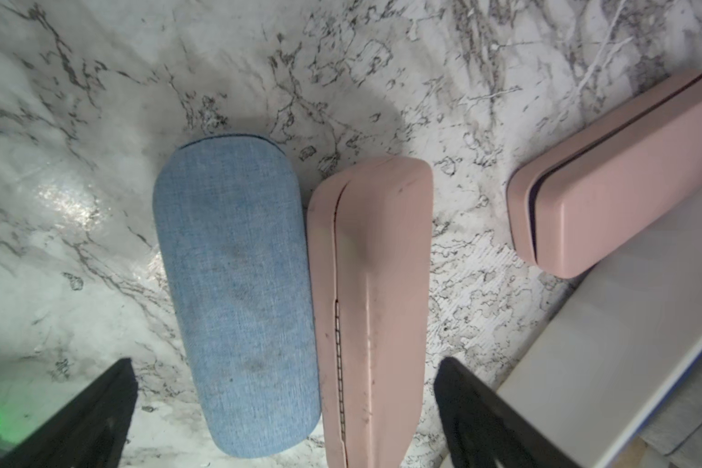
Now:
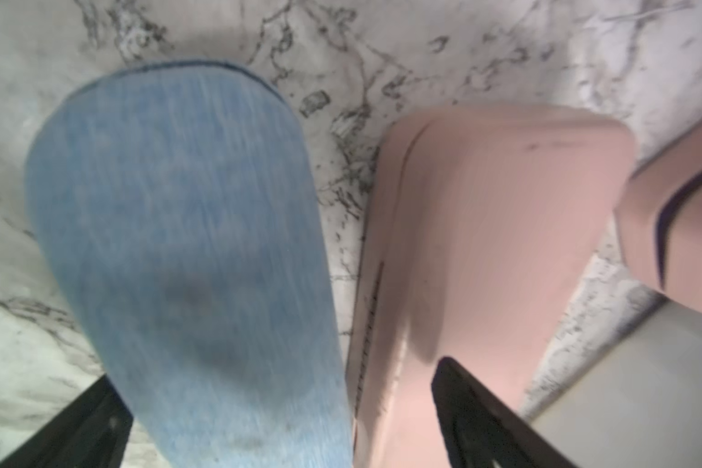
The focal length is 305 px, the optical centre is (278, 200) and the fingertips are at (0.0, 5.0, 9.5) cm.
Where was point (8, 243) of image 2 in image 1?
[127, 243]
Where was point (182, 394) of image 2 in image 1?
[218, 321]
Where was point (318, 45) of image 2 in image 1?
[307, 121]
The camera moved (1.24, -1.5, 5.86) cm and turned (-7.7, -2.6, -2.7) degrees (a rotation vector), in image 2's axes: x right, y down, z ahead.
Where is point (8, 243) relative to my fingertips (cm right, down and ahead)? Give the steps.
Same point in image 1: (127, 243)
Lens distortion: small
Without the rotation = (127, 243) rotated by (7.7, 2.6, 2.7) degrees = (144, 195)
Disparity in x = 144 − 8 = 136 px
Pixels from centre = 144 − 278 = -134 px
Depth = (focal length × move right − pixels from centre × move ahead) / disparity = (305 × 1.24 − (-134) × 5.86) / 136 = (378.2 − (-785.24)) / 136 = 1163.44 / 136 = 8.6 cm
Right of the camera = (x − centre x) × depth / focal length = (8 − 278) × 8.6 / 305 = -7.6 cm
Down from the camera = (y − centre y) × depth / focal length = (243 − 200) × 8.6 / 305 = 1.2 cm
Offset = (right, down, depth) − fingertips = (-7.6, 1.2, 8.6) − (0.0, 5.0, 9.5) = (-7.6, -3.8, -0.9) cm
Would the fingertips close on that exact spot? no
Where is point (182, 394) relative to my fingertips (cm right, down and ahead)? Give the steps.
Same point in image 1: (218, 321)
Lens distortion: small
Without the rotation = (218, 321) rotated by (7.7, 2.6, 2.7) degrees = (230, 273)
Disparity in y = 273 − 394 = -121 px
Pixels from centre = 273 − 200 = 73 px
Depth = (focal length × move down − pixels from centre × move ahead) / disparity = (305 × (-1.5) − 73 × 5.86) / (-121) = (-457.5 − 427.78) / (-121) = -885.28 / (-121) = 7.3 cm
Right of the camera ≈ -2.3 cm
Down from the camera ≈ 4.4 cm
Offset = (right, down, depth) − fingertips = (-2.3, 4.4, 7.3) − (0.0, 5.0, 9.5) = (-2.3, -0.6, -2.2) cm
Would the fingertips close on that exact spot? maybe
